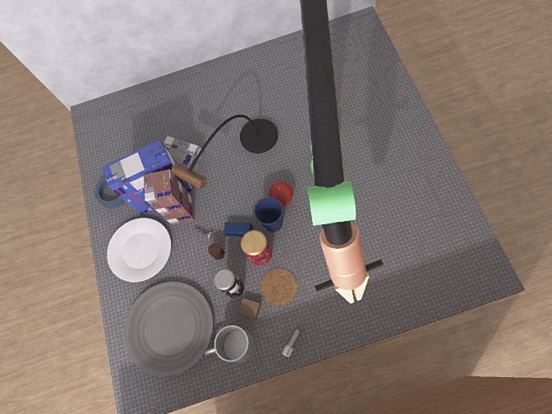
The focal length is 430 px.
1. Let me know the depth of the cylinder located at (216,251). Measure in millimeters. A rough figure will do.
1177 millimeters
2. Is the can located at (228,282) in excess of 2000 millimeters from the lens? Reply YES or NO.
NO
3. Looking at this photo, what's the depth of the cup located at (269,213)? Measure in millimeters. A rough figure will do.
1236 millimeters
4. Under 3000 millimeters from the camera, the spot at (181,213)? Reply YES or NO.
YES
5. I'd like the distance from the camera to the plate located at (167,328). Measure in millimeters. A rough figure will do.
1164 millimeters
